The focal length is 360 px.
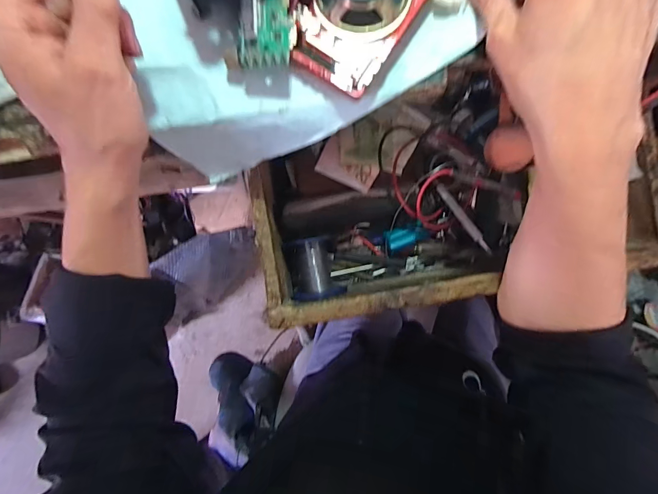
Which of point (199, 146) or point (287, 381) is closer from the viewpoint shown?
point (199, 146)

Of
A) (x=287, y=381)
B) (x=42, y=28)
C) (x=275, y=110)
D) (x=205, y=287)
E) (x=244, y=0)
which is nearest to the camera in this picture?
(x=42, y=28)

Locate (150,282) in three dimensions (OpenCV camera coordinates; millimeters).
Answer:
(-156, 31, 316)

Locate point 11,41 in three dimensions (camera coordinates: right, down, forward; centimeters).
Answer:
(-16.4, -10.6, 18.6)

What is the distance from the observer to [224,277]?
1.054m

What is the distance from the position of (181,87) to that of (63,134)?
3.52 inches

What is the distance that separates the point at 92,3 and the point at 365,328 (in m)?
0.474

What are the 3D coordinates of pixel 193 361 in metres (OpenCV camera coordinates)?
(-0.393, 0.333, 1.049)

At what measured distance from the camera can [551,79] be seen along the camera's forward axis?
0.209 m

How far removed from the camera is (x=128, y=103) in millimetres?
224

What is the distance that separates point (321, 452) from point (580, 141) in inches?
18.62

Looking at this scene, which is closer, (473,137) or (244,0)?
(244,0)

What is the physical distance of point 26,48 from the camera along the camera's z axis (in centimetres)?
19.1

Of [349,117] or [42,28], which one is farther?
[349,117]

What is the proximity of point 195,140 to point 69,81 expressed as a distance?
9.7 centimetres

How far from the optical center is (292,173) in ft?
1.387

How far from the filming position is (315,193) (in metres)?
0.418

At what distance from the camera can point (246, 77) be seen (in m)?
0.269

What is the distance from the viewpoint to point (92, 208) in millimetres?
244

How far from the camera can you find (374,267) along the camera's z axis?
0.447 meters

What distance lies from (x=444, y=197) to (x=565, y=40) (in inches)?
9.22

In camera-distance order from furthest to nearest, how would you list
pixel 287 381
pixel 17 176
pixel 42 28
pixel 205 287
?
pixel 205 287 → pixel 287 381 → pixel 17 176 → pixel 42 28

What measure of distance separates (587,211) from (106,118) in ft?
1.015
